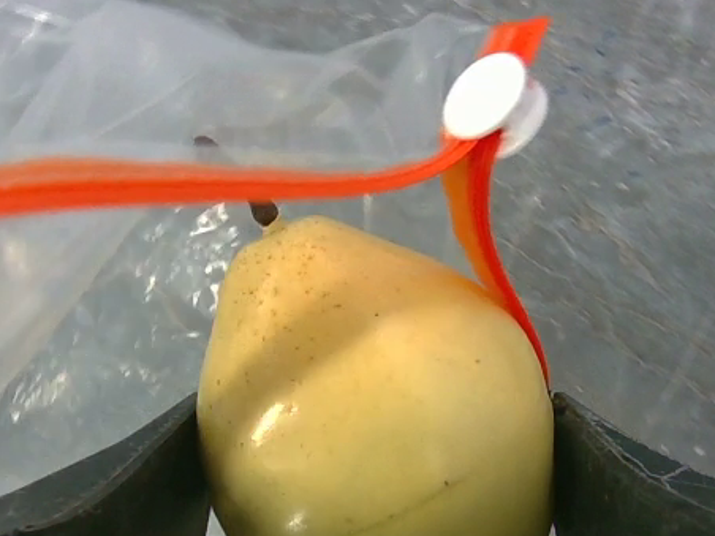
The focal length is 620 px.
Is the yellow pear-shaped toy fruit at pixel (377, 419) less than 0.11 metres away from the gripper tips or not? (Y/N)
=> Y
